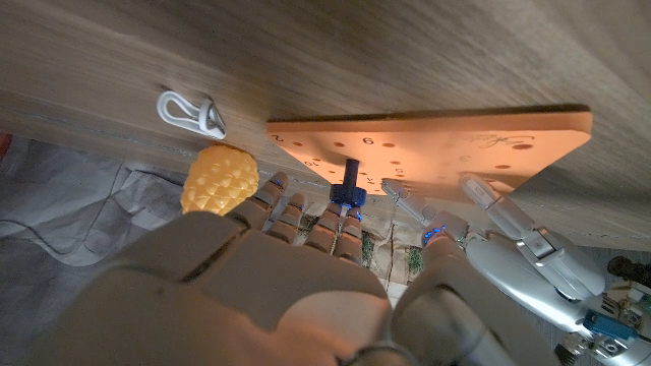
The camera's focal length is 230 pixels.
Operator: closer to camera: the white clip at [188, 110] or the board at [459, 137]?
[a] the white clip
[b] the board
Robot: [b] the board
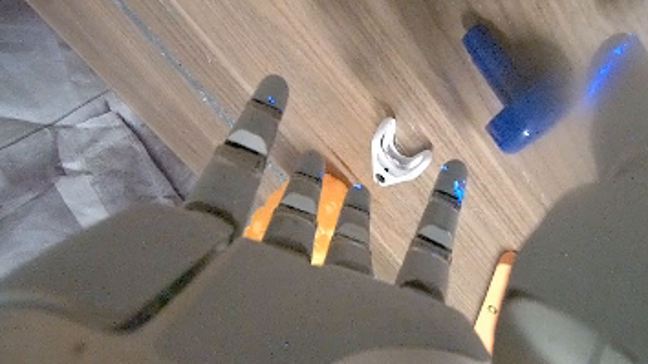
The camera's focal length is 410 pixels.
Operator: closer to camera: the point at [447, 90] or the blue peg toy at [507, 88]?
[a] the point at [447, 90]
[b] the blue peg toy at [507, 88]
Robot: [b] the blue peg toy at [507, 88]
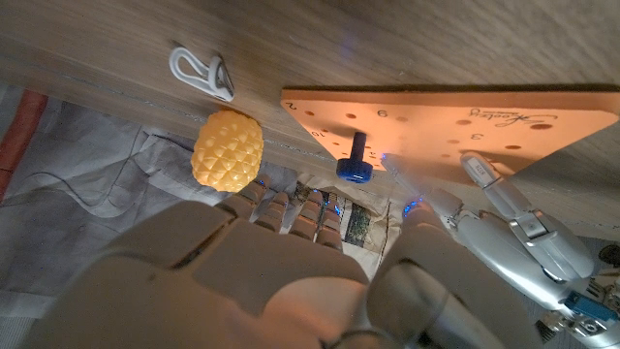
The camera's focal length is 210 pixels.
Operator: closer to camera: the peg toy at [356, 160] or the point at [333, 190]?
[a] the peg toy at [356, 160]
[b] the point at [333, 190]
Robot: [a] the peg toy at [356, 160]
